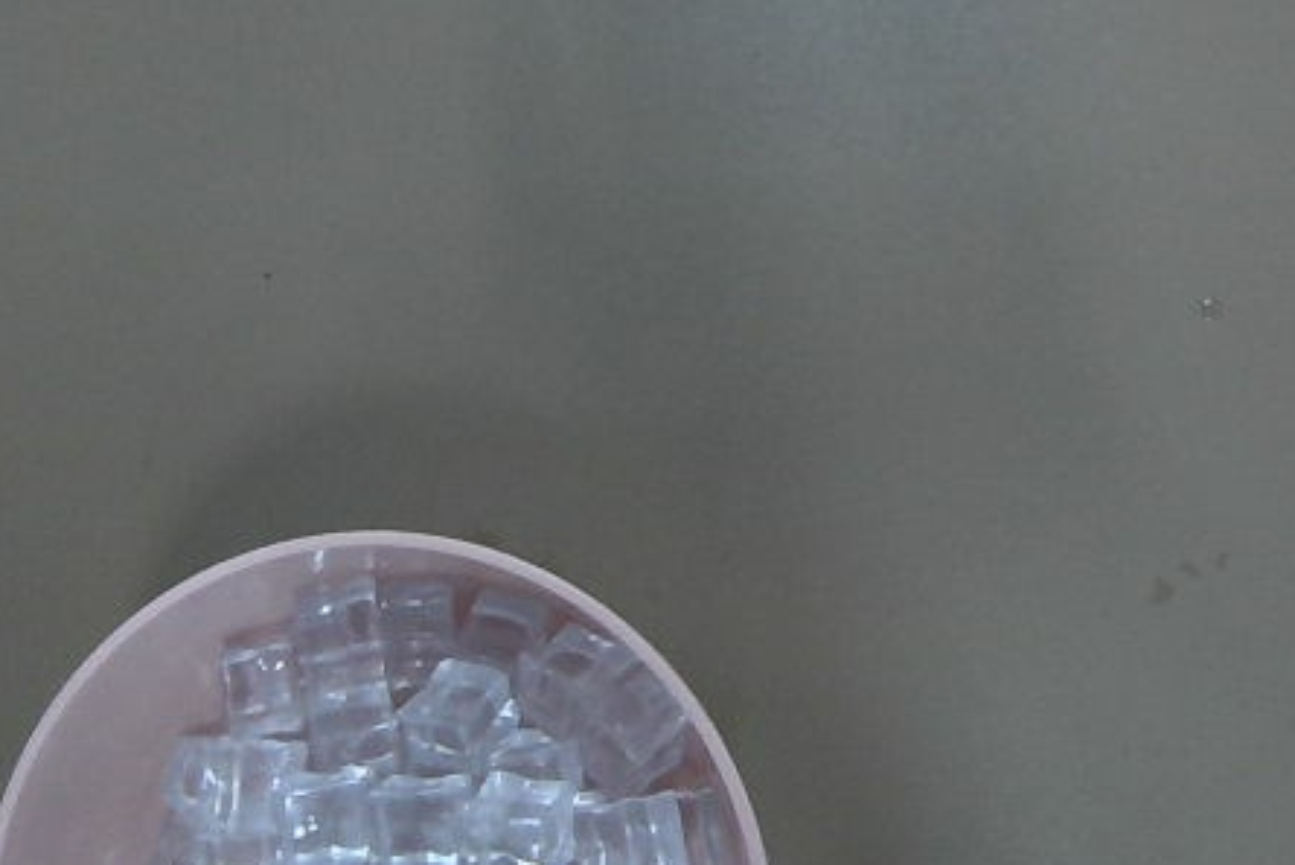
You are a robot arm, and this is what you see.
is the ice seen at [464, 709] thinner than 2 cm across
No.
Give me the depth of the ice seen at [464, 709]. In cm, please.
Roughly 36.7 cm from the viewpoint.
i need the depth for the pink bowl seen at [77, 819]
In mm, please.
Estimated at 355 mm.
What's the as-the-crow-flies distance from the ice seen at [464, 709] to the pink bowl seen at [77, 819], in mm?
Roughly 104 mm in a straight line.
